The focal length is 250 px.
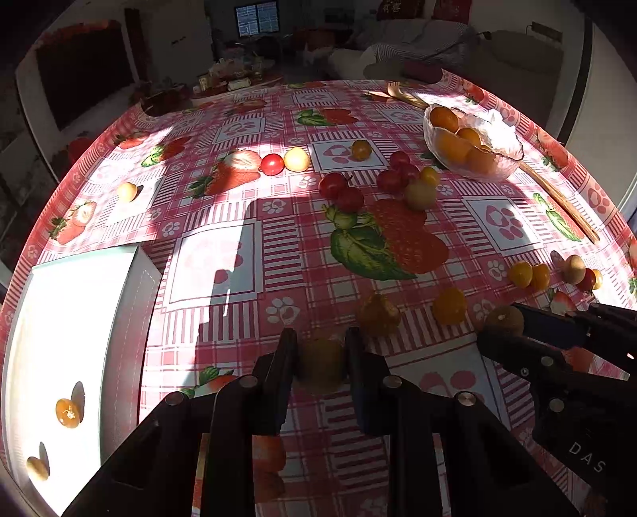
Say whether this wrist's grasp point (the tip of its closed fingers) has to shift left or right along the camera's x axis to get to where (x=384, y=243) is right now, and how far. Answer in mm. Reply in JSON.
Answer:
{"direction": "right", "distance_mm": 44}

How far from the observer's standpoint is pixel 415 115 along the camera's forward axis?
12.48 inches

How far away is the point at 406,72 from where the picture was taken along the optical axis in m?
0.867

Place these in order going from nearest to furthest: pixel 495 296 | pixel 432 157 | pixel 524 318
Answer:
1. pixel 524 318
2. pixel 495 296
3. pixel 432 157

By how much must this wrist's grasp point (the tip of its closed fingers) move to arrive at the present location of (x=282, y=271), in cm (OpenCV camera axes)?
(-2.4, -3.5, 2.5)

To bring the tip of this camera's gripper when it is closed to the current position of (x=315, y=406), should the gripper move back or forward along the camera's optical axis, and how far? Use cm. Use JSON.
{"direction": "back", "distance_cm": 2.2}

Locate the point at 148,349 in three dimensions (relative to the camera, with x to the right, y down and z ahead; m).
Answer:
(-0.112, 0.050, 0.125)

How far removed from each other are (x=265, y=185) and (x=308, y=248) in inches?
3.41

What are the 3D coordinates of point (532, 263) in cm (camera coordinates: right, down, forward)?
(17.8, -0.7, 15.0)

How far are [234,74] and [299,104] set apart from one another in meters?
1.547

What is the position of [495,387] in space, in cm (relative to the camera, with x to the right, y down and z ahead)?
(10.1, 6.7, 10.4)

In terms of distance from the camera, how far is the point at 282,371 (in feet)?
0.271

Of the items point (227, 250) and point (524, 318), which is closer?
point (524, 318)

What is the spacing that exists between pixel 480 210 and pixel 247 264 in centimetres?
20.2

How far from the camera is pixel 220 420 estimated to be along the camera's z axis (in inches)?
2.20

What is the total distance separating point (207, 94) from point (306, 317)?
1.808 m

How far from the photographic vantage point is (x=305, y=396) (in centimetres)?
11.2

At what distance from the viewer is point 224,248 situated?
0.168m

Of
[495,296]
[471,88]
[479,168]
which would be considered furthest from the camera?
[471,88]

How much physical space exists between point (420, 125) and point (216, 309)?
35.1 cm

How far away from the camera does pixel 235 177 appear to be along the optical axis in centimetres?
21.9

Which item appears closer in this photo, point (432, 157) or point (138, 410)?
point (138, 410)

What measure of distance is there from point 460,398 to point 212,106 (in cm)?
58.0

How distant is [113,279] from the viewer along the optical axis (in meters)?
0.142

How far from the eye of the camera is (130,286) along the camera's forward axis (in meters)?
0.117

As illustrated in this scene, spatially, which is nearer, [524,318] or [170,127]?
[524,318]

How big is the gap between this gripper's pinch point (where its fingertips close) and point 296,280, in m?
0.039
